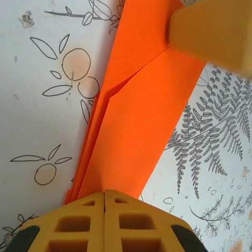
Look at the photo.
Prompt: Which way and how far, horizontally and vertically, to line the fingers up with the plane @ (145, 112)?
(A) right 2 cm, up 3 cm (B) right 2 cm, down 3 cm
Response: (A)

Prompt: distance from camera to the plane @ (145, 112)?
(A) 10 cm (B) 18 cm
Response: (A)

